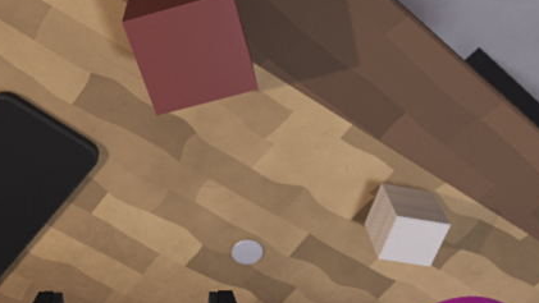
The gripper needs to line up with the coin; what side-to-side move does that take?
Options: right 5.2 centimetres | left 5.2 centimetres
Answer:
right 5.2 centimetres
lateral offset of the block at column 188, row 38 from the gripper fingers?
Answer:
right 1.2 centimetres
How far should you strafe to line up with the cube at column 406, row 225?
Options: left 14.0 centimetres | right 14.0 centimetres
Answer:
right 14.0 centimetres
How far forward of the tool tip is the cube at column 406, row 225, along the tool axis?
Options: 17.6 centimetres | 8.6 centimetres
Answer:
17.6 centimetres
How much more must the gripper move forward for its fingers to be level with the coin?
Options: 12.2 centimetres | 20.6 centimetres
Answer:
20.6 centimetres
